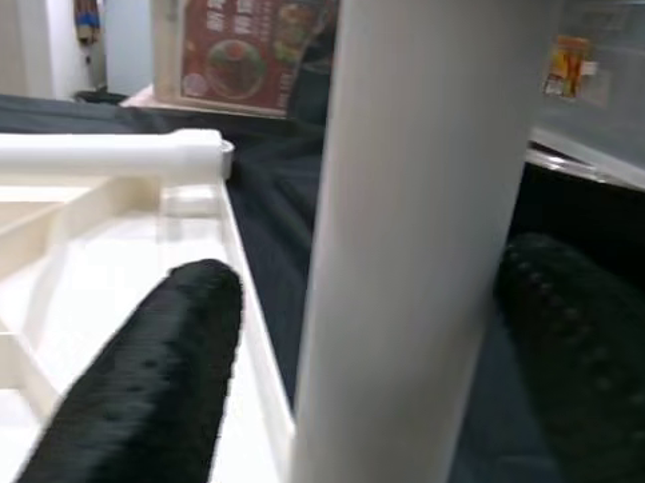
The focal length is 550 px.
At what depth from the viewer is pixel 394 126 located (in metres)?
0.081

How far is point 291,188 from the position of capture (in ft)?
1.667

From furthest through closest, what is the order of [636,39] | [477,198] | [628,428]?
[636,39]
[477,198]
[628,428]

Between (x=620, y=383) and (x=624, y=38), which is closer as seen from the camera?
(x=620, y=383)

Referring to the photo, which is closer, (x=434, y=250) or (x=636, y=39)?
(x=434, y=250)

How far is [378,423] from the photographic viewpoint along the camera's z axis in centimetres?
9.9

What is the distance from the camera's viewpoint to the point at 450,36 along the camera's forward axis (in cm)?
7.4

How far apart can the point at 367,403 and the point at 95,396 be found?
49mm

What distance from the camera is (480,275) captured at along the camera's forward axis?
9.2 cm

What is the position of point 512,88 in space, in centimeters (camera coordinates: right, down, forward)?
(2.8, -2.3, 7.9)

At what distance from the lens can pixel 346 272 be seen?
9.3 cm

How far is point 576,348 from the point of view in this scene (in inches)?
2.88

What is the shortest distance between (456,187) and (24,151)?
16.31 inches

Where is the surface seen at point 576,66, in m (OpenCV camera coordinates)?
(0.206, -0.143, 0.433)

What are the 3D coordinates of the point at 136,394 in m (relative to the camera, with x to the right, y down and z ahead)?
(-0.022, 0.018, 0.066)

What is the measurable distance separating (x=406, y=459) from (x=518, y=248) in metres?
0.044

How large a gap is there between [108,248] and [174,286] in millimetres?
293

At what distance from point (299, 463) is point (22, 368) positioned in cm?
17.5

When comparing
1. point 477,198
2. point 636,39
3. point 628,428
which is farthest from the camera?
point 636,39

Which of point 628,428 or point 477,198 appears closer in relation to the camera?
point 628,428

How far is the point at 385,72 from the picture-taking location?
8.0 cm

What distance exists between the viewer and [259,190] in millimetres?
495
